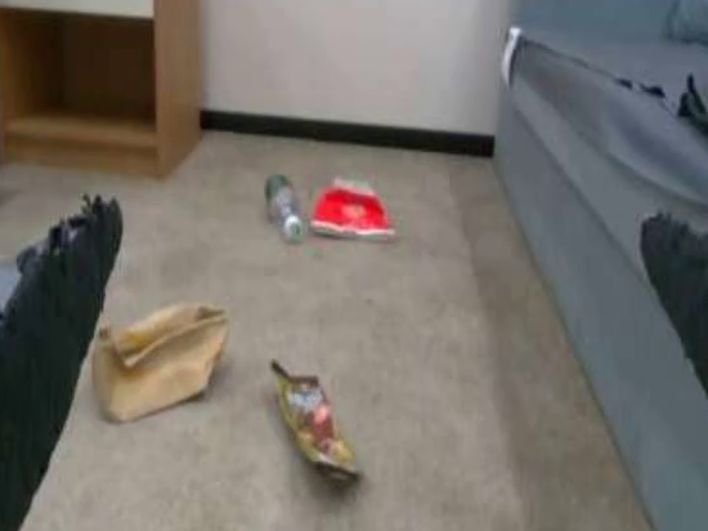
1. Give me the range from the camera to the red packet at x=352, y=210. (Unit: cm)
Looks like 124.7 centimetres.
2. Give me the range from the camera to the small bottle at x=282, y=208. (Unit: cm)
Looks like 123.0 centimetres.
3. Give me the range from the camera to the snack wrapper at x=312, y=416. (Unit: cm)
Looks like 74.9 centimetres.
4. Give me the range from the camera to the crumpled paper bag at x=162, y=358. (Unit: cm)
Looks like 78.2 centimetres.
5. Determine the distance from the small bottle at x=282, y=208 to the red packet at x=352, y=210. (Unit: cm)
~13.8 centimetres
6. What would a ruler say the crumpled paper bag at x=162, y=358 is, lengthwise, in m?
I'd put the crumpled paper bag at x=162, y=358 at 0.167 metres.
